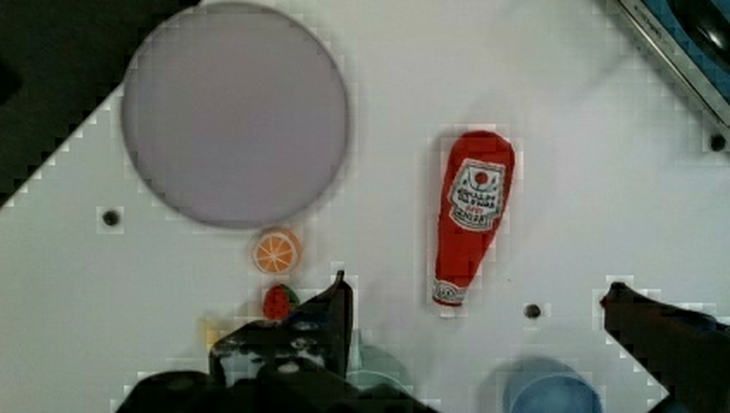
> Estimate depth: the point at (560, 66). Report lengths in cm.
59.6 cm
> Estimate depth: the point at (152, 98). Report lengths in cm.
56.6 cm
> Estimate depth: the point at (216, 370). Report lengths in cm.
11.0 cm
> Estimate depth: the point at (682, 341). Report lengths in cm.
13.1 cm
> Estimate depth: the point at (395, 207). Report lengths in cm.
58.3 cm
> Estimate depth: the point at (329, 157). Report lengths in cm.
57.4 cm
